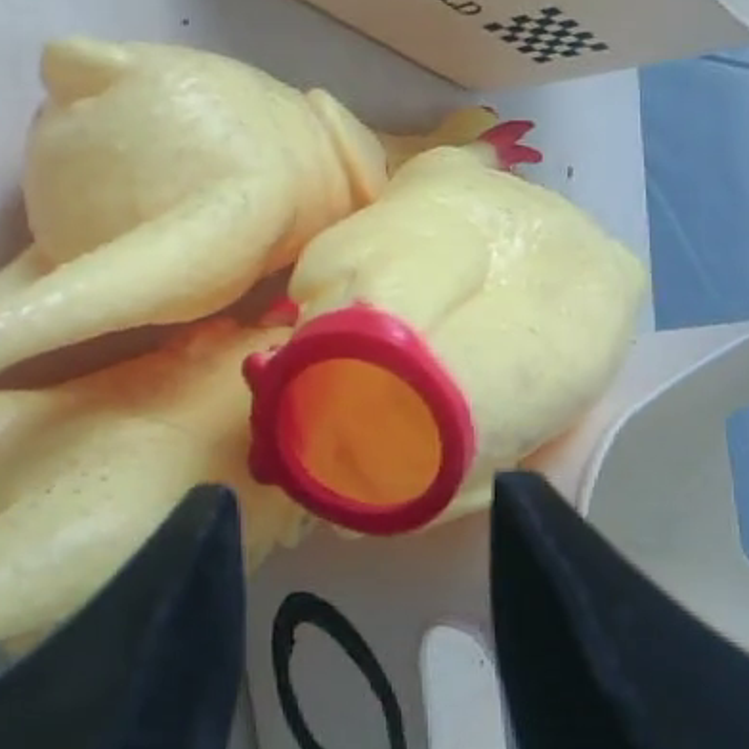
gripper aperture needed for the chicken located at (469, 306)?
roughly 0.066m
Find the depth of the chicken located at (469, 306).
roughly 0.208m
